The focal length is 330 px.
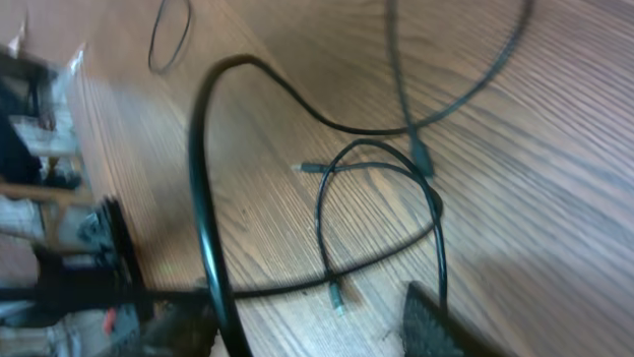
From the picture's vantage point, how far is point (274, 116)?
0.397 meters

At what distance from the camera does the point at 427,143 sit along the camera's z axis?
29.3cm

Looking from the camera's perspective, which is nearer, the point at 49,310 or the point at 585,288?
the point at 585,288

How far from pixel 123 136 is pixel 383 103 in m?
0.495

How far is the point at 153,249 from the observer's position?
488mm

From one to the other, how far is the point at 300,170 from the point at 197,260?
0.633 feet

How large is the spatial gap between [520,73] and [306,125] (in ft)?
0.681

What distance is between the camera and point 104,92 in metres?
0.666

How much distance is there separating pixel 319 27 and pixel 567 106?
0.261 metres

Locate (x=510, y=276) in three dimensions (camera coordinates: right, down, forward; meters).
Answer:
(0.144, 0.073, 0.244)

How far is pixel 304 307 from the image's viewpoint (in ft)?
1.100

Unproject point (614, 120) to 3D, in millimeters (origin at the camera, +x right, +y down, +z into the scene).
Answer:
(205, -40, 226)

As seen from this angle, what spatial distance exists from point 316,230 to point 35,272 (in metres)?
0.300

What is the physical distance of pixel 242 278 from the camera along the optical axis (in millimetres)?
385

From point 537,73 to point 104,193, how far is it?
0.667 meters

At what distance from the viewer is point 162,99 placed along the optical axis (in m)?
0.542

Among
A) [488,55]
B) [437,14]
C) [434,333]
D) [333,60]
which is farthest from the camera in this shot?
[333,60]

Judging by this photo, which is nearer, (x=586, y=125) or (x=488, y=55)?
(x=586, y=125)

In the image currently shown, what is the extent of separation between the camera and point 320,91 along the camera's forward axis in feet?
1.204

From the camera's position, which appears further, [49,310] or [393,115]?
[49,310]

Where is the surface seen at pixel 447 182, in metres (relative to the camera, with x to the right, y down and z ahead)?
(0.111, 0.003, 0.279)

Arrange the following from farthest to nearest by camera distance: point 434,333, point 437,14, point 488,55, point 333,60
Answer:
1. point 333,60
2. point 437,14
3. point 488,55
4. point 434,333

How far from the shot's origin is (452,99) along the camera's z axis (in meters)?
0.287
